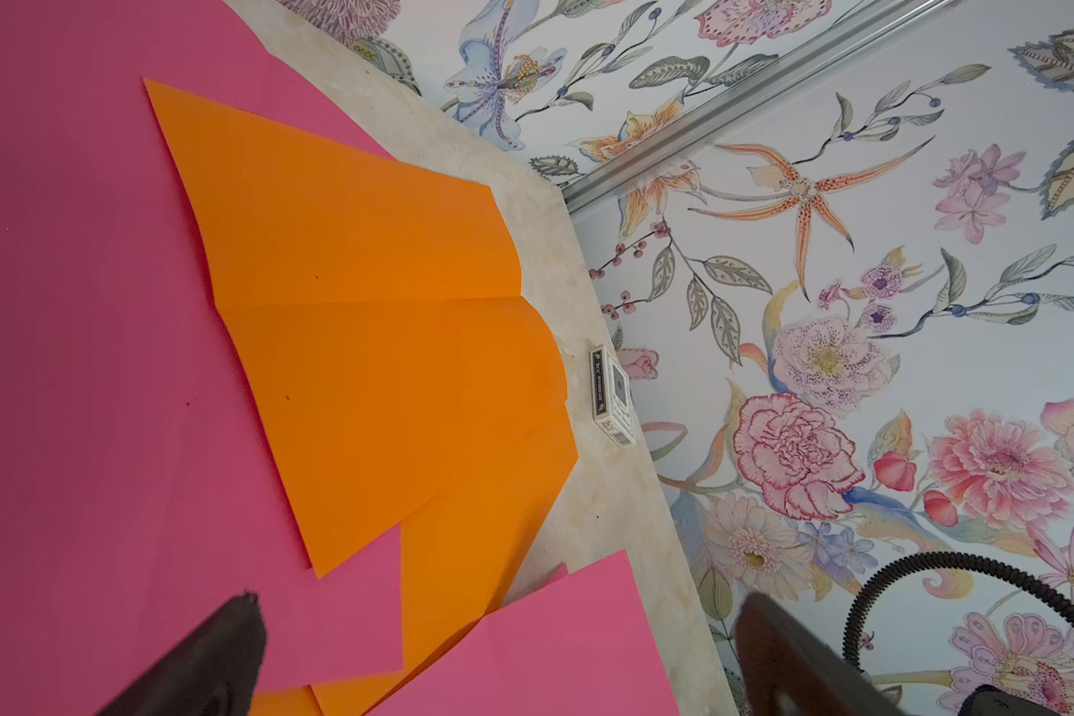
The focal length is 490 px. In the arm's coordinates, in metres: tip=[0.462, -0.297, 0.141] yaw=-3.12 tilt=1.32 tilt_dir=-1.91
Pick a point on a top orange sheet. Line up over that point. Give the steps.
Top orange sheet: pixel (355, 303)
Where the gripper would land: (186, 674)
Error right in the picture: about 0.025 m
Error up in the picture: about 0.166 m
Picture right, in the arm's axes = (cos(yaw), sin(yaw)) = (cos(-3.12), sin(-3.12)) = (-1.000, -0.022)
Picture up, in the arm's axes = (-sin(yaw), cos(yaw)) = (0.022, -1.000)
Move = error right * picture right + error up * picture up = 0.025 * (-1.000, -0.022) + 0.166 * (0.022, -1.000) = (-0.021, -0.167) m
Goal = tip + move = (0.462, -0.297) + (-0.021, -0.167) = (0.441, -0.464) m
Length of the move = sqrt((-0.021)^2 + (-0.167)^2) = 0.168 m
Already lined up (within 0.02 m)? 0.168 >= 0.02, so no
